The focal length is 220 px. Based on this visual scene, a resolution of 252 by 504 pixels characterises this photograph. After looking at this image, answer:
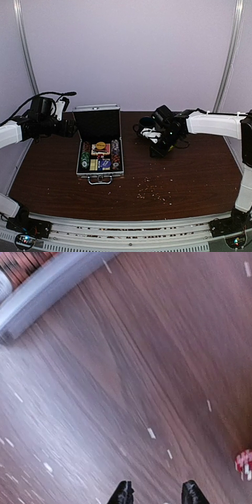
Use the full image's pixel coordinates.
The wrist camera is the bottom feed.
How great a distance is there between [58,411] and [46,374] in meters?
0.029

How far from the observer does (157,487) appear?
0.159m

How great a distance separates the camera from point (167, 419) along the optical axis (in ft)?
0.512

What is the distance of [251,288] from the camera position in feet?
0.474

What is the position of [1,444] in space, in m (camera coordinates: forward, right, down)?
(0.171, -0.111, 0.058)

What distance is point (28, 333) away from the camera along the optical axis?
0.536 feet

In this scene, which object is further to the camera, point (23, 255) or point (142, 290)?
point (142, 290)

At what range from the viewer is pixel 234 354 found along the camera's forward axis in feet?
0.488

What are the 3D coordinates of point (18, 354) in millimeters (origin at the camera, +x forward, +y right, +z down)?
(165, -87, -18)

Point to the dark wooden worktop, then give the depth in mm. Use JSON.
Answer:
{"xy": [105, 379], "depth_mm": 159}

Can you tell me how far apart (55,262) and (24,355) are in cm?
7.6

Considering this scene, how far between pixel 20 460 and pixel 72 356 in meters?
0.101

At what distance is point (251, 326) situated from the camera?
146 millimetres

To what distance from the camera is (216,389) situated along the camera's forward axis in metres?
0.151

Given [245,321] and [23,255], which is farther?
[245,321]

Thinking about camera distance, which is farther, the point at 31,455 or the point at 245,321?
the point at 31,455

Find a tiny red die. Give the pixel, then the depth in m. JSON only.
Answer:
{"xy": [247, 464], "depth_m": 0.140}

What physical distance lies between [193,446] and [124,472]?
0.056 meters

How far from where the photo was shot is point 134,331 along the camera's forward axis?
0.155 metres
